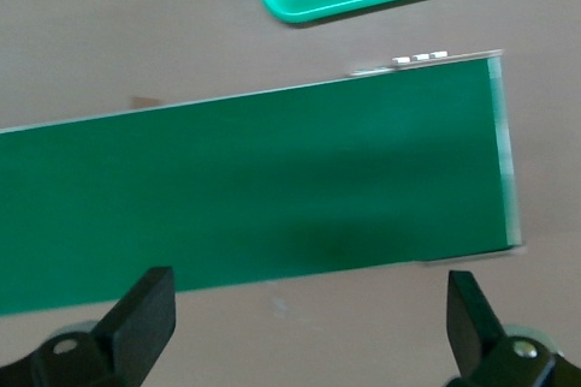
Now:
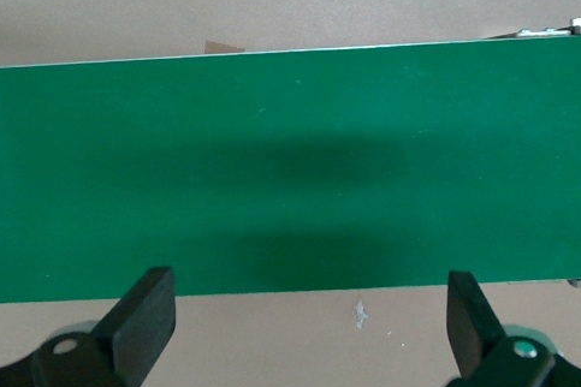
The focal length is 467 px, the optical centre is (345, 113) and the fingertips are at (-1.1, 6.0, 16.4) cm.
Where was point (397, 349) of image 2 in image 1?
[313, 332]
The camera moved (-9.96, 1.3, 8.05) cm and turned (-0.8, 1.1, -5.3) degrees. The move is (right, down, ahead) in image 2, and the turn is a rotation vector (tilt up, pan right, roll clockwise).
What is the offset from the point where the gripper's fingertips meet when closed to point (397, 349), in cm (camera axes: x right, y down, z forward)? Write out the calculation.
In image 1: (313, 332)
Lens distortion: small
With the camera's turn undone = (313, 332) rotated by (0.8, -1.1, 5.3) degrees = (285, 320)
Parallax in x = 285 − 397 = -112 px
Pixels from centre = 285 − 345 = -60 px
Depth = (focal length × move right − pixels from centre × move ahead) ÷ parallax = (467 × (-9.96) − (-60) × 8.05) ÷ (-112) = (-4651.32 − (-483)) ÷ (-112) = -4168.32 ÷ (-112) = 37.2 cm
Right of the camera = (x − centre x) × depth ÷ focal length = (397 − 345) × 37.2 ÷ 467 = 4.1 cm
Down from the camera = (y − centre y) × depth ÷ focal length = (349 − 113) × 37.2 ÷ 467 = 18.8 cm
From the fingertips = (right, down, depth) − fingertips = (4.1, 18.8, 37.2) − (-1.1, 6.0, 16.4) = (5.2, 12.8, 20.8) cm
Would closing now pinch that exact spot? no
